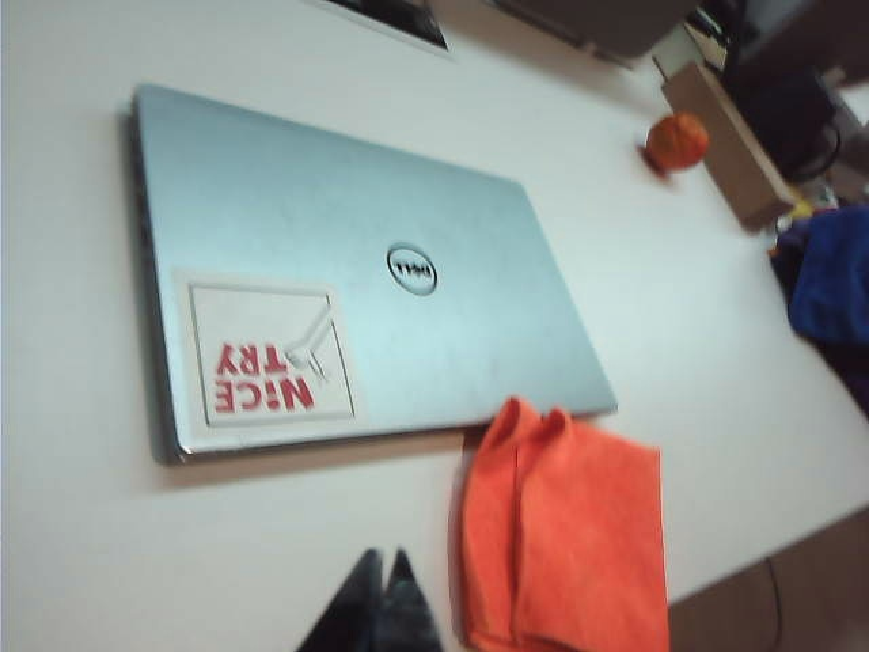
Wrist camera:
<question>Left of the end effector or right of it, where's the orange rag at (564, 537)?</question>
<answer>Right!</answer>
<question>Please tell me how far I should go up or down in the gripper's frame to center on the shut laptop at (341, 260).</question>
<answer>The gripper should go 0.068 m down.</answer>
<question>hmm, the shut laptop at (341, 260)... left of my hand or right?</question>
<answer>Left, that's it.</answer>
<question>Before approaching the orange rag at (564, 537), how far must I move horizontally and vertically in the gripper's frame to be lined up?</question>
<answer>The gripper should go 0.079 m right and 0.216 m down.</answer>
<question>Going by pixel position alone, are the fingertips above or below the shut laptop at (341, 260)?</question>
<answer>The fingertips appear below the shut laptop at (341, 260) in the picture.</answer>
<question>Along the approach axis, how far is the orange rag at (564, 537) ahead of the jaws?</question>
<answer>About 0.205 m along the axis.</answer>
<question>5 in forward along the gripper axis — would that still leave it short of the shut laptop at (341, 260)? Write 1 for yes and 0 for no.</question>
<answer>1</answer>
